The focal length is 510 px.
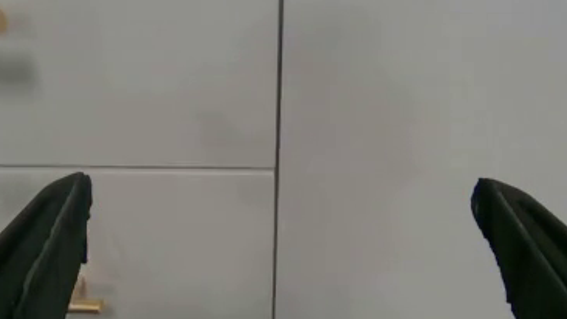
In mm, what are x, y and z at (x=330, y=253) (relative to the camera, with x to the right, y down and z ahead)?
(35, 73, 389)

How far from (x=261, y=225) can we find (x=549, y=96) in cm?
19.6

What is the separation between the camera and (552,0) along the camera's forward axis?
0.263 meters

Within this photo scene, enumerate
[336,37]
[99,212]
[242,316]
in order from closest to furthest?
[336,37] < [99,212] < [242,316]

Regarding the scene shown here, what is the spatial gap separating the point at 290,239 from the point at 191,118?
12.8cm

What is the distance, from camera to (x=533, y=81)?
0.294 m

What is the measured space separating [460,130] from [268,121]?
116 mm

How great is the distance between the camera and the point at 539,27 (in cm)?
27.2

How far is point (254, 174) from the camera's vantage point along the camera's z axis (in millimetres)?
330

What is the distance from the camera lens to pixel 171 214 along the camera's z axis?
351mm

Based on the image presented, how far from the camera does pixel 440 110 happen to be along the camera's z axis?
12.01 inches

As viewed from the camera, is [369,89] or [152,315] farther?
[152,315]

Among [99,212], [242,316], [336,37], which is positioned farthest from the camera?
[242,316]

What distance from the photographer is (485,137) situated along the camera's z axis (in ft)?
1.046

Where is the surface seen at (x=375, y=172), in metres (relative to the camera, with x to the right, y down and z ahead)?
(0.059, 0.009, 0.334)

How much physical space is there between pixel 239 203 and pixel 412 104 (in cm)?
13.0

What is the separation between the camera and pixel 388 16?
0.866 feet

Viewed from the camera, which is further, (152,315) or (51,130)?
(152,315)

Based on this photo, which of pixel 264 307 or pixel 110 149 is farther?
pixel 264 307

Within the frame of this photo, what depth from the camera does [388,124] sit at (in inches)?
12.17

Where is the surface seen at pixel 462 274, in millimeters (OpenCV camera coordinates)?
(144, 94, 414)

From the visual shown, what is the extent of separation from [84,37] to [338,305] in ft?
0.983

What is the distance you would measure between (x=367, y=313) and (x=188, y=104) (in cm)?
26.4
